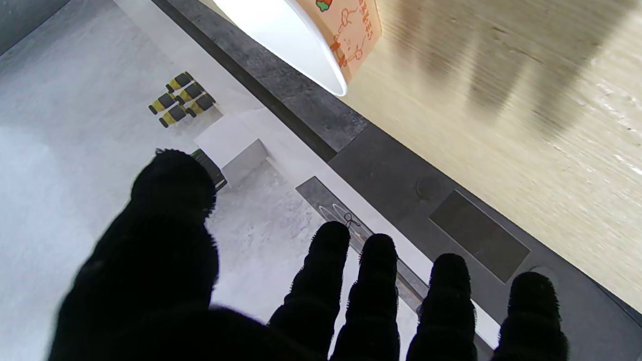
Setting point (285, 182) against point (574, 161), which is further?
point (285, 182)

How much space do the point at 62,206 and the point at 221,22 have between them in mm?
446

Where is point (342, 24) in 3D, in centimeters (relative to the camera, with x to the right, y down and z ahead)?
(1.3, -9.4, 18.0)

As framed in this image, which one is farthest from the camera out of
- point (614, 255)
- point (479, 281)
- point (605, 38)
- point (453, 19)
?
point (479, 281)

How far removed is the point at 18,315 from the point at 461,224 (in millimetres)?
674

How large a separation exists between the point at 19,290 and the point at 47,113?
1.109 feet

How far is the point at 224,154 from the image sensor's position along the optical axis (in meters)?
0.50

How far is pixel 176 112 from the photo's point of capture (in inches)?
21.76

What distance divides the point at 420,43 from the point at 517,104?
69 millimetres

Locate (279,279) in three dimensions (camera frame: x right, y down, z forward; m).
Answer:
(-0.057, 0.138, 0.424)

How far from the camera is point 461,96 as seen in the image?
7.98 inches

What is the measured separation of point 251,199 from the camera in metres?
0.47

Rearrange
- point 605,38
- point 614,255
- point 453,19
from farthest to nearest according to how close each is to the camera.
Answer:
point 614,255, point 453,19, point 605,38

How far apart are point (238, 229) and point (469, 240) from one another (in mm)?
331

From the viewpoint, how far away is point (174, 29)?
0.63 meters

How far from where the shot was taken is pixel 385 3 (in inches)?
7.10

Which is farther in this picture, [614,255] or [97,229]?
[97,229]

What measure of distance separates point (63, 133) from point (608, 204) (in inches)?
31.37

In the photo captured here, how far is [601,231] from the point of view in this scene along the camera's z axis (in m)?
0.21

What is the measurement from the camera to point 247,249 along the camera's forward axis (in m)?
0.45

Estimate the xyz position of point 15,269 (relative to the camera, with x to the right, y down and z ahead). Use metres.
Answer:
(-0.495, 0.144, 0.506)

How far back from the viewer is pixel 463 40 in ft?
0.52

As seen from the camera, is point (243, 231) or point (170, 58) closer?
point (243, 231)
